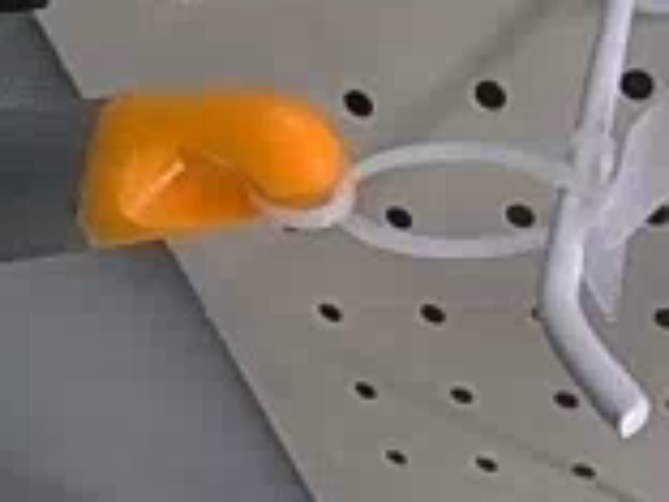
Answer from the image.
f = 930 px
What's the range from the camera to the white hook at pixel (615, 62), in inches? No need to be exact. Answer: Its depth is about 5 in.
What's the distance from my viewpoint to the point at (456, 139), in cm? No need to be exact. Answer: The camera is 19 cm from the point at (456, 139).
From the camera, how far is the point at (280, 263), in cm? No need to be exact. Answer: 24 cm or so.
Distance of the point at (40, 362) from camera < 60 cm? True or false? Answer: True
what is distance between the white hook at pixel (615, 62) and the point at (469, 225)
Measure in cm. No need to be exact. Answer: Estimated: 9 cm.
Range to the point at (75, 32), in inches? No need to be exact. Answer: The camera is 8 in from the point at (75, 32).
